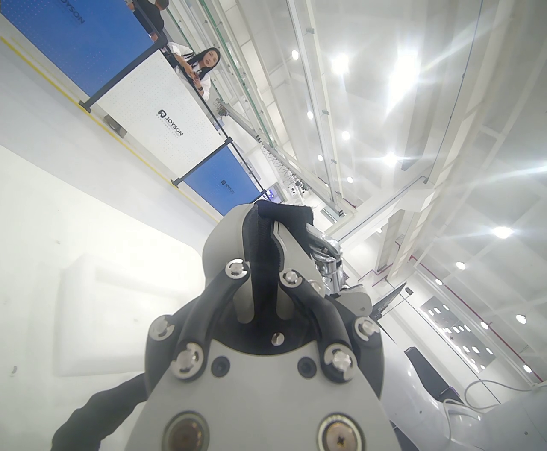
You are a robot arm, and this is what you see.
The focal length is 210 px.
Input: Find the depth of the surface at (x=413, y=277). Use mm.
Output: 6693
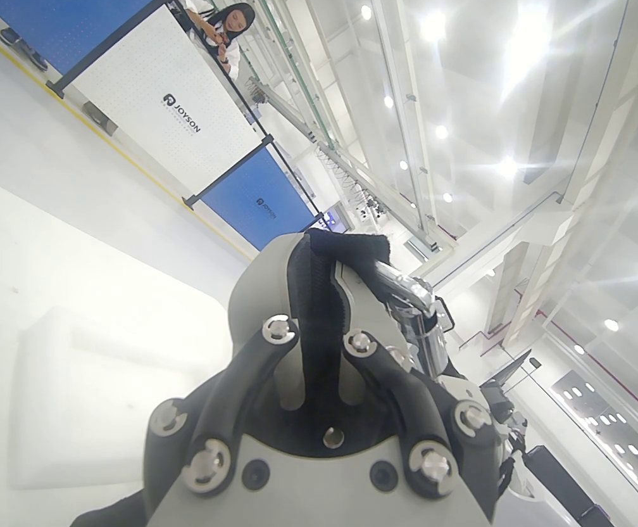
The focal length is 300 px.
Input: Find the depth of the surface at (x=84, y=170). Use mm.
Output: 1938
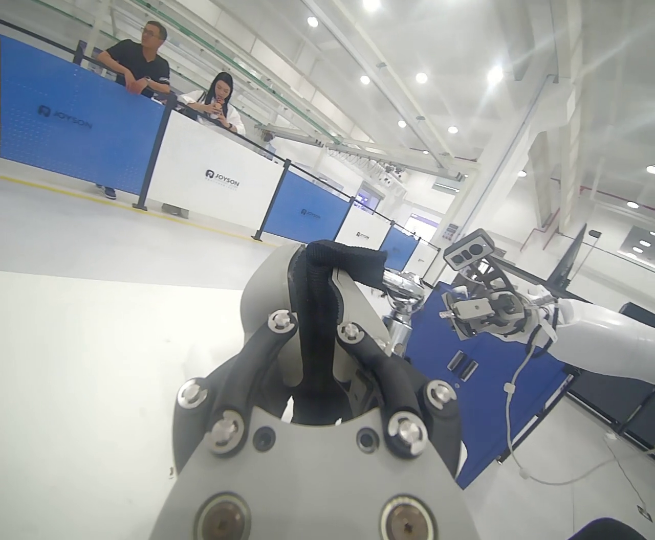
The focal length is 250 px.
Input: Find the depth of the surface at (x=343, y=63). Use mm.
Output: 4499
